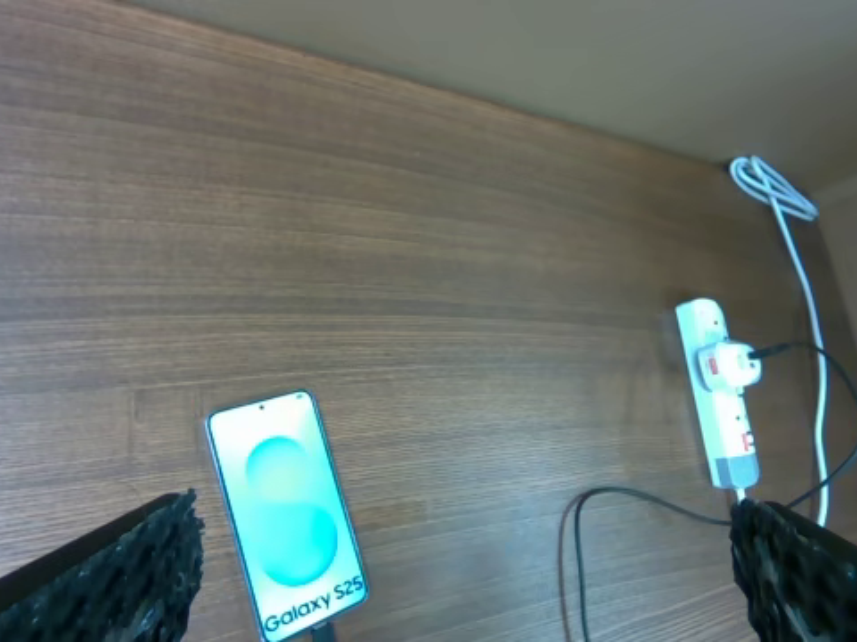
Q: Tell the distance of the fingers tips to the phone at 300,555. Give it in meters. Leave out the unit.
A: 0.311
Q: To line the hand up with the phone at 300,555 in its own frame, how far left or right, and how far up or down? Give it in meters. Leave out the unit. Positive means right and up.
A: -0.111, -0.220
